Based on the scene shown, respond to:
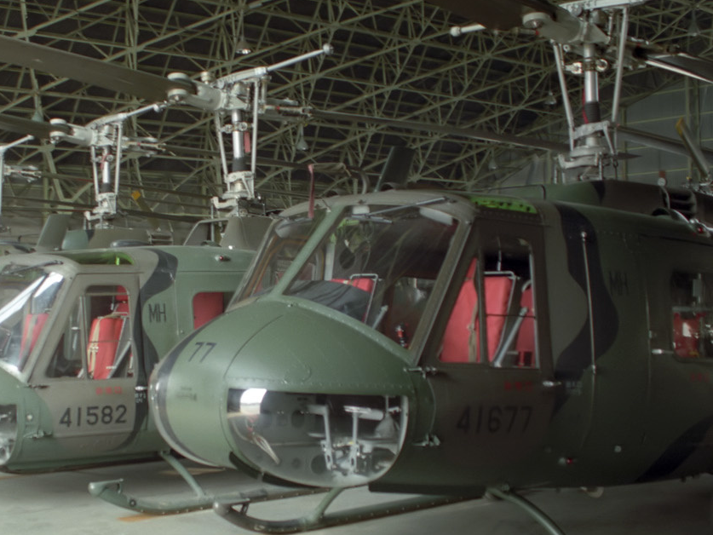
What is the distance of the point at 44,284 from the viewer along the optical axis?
24.0ft

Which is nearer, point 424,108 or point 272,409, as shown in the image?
point 272,409

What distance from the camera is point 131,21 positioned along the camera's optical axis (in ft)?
76.6

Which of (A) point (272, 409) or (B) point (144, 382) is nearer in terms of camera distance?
(A) point (272, 409)

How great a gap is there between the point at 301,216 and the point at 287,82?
23487 millimetres

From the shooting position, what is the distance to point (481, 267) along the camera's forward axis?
500 centimetres

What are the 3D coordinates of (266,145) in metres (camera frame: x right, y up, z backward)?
(-3.40, 4.58, -34.28)

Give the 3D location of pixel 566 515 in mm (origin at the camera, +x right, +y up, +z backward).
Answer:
(1556, -1849, -7103)

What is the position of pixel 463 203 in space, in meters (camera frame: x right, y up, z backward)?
(0.58, 0.35, -5.09)

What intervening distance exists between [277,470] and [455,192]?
1796 millimetres

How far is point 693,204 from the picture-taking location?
6863mm

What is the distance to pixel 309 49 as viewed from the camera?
2680 cm

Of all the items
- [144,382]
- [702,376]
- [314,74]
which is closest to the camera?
[702,376]

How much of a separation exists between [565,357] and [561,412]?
302mm

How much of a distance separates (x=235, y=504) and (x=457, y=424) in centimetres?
221

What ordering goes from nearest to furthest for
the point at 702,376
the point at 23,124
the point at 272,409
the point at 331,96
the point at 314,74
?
the point at 272,409, the point at 702,376, the point at 23,124, the point at 314,74, the point at 331,96

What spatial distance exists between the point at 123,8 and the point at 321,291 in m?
19.8

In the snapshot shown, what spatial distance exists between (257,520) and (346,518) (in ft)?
2.17

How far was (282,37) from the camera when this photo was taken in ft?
88.3

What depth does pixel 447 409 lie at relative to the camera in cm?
469

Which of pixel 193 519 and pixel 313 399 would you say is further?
pixel 193 519

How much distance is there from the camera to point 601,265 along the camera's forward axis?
5.49 meters

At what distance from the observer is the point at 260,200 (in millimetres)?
9108
